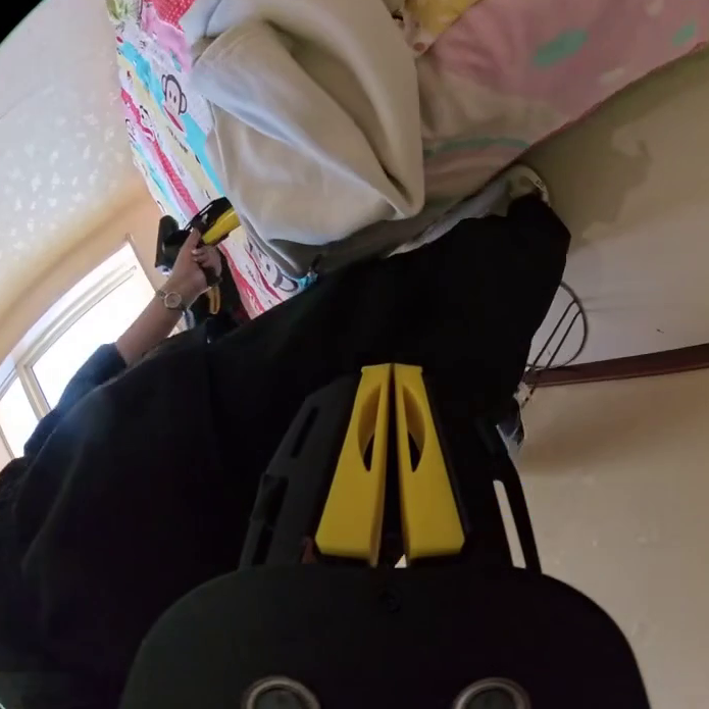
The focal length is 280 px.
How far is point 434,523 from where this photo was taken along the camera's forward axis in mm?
58

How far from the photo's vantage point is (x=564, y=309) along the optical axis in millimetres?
658

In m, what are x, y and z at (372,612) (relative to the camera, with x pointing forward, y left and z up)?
(0.038, -0.002, -0.046)

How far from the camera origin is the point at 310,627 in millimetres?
36

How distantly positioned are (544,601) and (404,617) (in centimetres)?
2.8

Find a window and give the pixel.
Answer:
(70,348)

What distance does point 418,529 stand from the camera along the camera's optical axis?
0.189 ft

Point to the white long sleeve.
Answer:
(305, 113)

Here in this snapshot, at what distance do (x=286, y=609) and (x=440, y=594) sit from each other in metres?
0.029

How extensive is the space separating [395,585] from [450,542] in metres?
0.018

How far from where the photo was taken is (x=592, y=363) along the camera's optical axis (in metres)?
0.683

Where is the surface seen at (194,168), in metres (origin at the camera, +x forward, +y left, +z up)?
(0.640, 0.453, 0.518)

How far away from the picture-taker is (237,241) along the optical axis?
0.674 m

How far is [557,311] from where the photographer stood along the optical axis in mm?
679

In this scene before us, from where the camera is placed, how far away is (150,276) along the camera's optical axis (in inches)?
68.84
